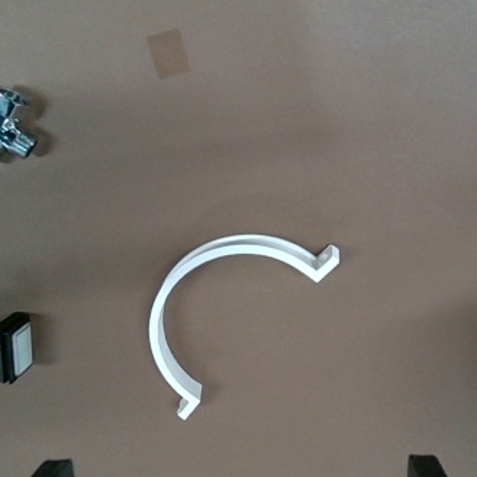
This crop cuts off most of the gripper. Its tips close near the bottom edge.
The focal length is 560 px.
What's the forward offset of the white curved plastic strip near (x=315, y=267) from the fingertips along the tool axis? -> The axial distance from the jaws to the white curved plastic strip near (x=315, y=267) is 28.1 centimeters.
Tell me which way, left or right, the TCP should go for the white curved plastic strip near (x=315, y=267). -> With respect to the fingers, the white curved plastic strip near (x=315, y=267) is located on the right.
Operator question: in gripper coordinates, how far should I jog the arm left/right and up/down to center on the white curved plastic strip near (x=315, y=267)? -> Aligning the claw with the white curved plastic strip near (x=315, y=267) in the gripper's frame takes 3.7 centimeters to the right and 2.9 centimeters up.
